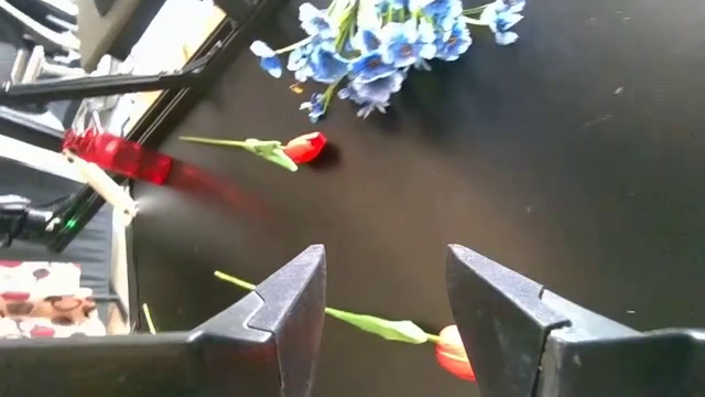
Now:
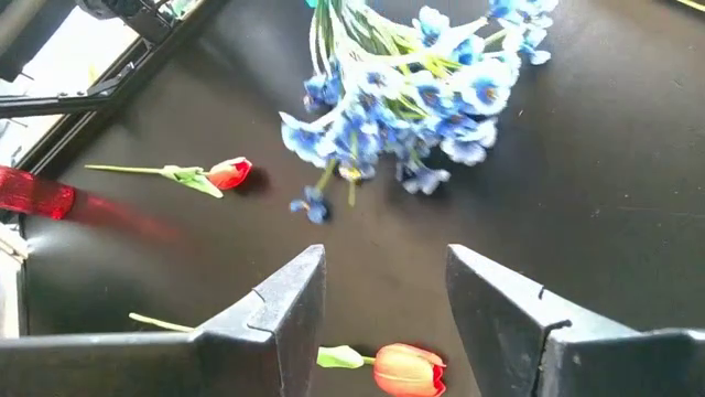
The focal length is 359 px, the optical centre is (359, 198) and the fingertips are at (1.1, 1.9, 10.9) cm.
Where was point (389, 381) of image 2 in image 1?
[451, 360]
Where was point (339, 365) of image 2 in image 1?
[402, 339]
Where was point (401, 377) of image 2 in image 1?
[462, 358]
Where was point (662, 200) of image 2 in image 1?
out of view
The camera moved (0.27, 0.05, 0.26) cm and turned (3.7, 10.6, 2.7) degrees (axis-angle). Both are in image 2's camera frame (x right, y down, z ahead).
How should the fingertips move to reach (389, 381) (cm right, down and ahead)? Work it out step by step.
Match in image 1: (451, 360)
Lens distortion: small
With the camera's turn undone = (451, 360) rotated by (-3.7, -10.6, -2.7) degrees = (392, 380)
Parallax in x = 392 − 389 = 3 px, too small to triangulate
Estimated depth ≈ 23.5 cm
Right of the camera = (x − centre x) × depth ÷ focal length = (389 − 359) × 23.5 ÷ 359 = 2.0 cm
Down from the camera = (y − centre y) × depth ÷ focal length = (381 − 198) × 23.5 ÷ 359 = 12.0 cm
From the fingertips = (right, down, depth) − fingertips = (2.0, 12.0, 23.5) − (1.1, 1.9, 10.9) = (0.9, 10.1, 12.6) cm
Between the fingers? no
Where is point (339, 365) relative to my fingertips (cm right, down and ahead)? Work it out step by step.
Match in image 1: (402, 339)
Lens distortion: small
With the camera's turn undone = (402, 339) rotated by (-3.7, -10.6, -2.7) degrees = (343, 365)
Parallax in x = 343 − 339 = 4 px, too small to triangulate
Estimated depth ≈ 26.9 cm
Right of the camera = (x − centre x) × depth ÷ focal length = (339 − 359) × 26.9 ÷ 359 = -1.5 cm
Down from the camera = (y − centre y) × depth ÷ focal length = (365 − 198) × 26.9 ÷ 359 = 12.5 cm
From the fingertips = (right, down, depth) − fingertips = (-1.5, 12.5, 26.9) − (1.1, 1.9, 10.9) = (-2.6, 10.6, 16.0) cm
Between the fingers? no
